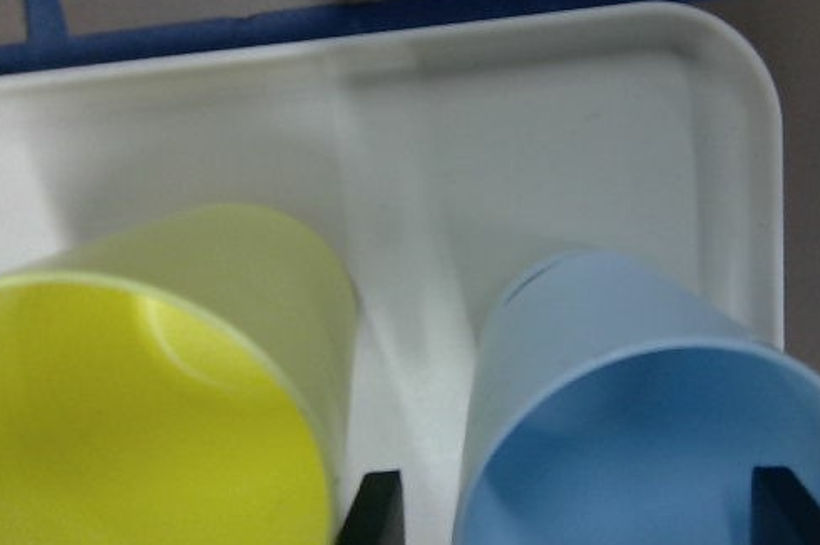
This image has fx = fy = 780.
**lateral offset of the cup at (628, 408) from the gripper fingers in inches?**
0.7 inches to the right

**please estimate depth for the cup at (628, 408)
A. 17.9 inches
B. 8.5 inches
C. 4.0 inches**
B.

